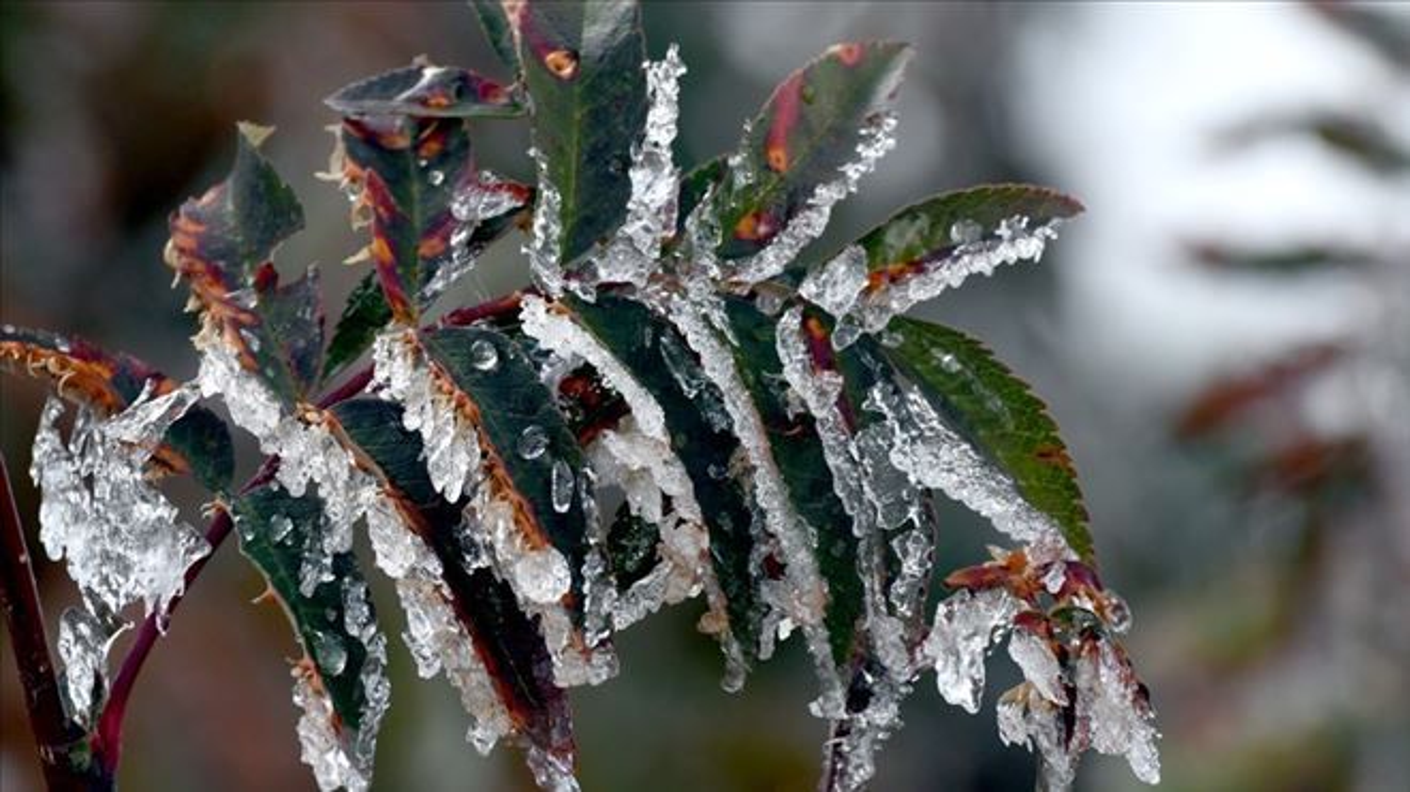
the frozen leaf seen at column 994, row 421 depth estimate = 28.8 centimeters
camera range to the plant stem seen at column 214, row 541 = 28.6 centimeters
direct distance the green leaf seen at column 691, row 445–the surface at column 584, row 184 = 2.8 centimeters
